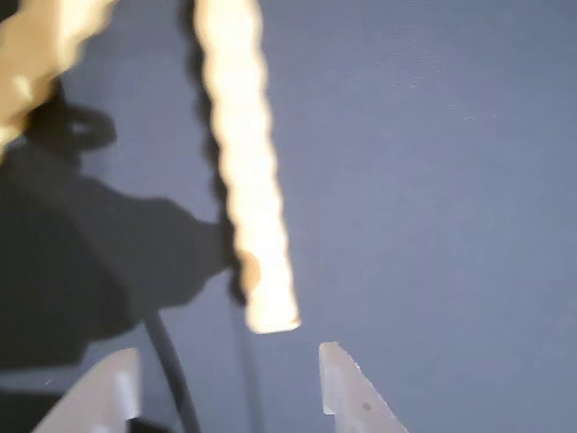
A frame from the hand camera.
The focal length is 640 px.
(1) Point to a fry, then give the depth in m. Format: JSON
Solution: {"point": [246, 135], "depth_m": 0.142}
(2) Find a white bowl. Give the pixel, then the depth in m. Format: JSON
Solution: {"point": null, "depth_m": null}
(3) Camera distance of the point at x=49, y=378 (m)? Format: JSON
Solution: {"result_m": 0.166}
